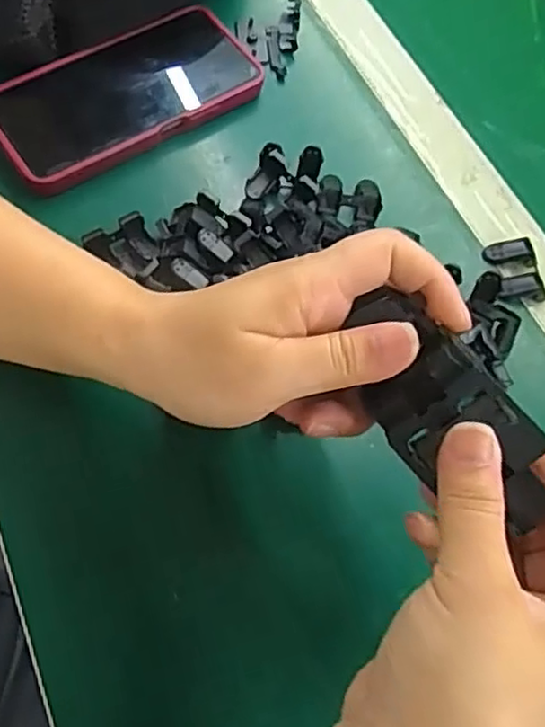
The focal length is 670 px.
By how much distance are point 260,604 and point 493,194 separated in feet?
0.896

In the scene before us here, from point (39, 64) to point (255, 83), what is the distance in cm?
13.4

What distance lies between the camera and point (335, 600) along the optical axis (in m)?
0.304

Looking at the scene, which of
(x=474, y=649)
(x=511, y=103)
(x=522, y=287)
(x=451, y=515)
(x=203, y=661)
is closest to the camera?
(x=474, y=649)

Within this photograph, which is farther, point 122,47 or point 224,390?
point 122,47

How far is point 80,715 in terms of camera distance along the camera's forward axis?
0.283 metres

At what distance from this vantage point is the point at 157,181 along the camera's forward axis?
388 mm

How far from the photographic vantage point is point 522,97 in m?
0.575

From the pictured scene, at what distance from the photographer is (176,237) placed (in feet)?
1.158

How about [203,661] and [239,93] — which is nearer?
[203,661]

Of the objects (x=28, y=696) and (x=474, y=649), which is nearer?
(x=474, y=649)

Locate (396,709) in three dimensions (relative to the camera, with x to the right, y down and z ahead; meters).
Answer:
(0.035, 0.100, 0.216)

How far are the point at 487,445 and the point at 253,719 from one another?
14.9 cm

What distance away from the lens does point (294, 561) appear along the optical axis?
0.310 meters

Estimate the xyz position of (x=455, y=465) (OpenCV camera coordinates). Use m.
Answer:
(0.059, 0.032, 0.239)

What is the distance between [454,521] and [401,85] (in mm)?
317

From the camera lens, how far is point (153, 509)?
0.314 meters

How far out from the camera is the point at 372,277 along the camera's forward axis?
24.9cm

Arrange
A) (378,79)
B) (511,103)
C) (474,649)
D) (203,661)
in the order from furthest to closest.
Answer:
1. (511,103)
2. (378,79)
3. (203,661)
4. (474,649)

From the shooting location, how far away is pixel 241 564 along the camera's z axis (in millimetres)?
305

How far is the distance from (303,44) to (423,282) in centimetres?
26.3

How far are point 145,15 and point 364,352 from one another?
303mm

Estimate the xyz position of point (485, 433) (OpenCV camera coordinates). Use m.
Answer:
(0.069, 0.021, 0.237)
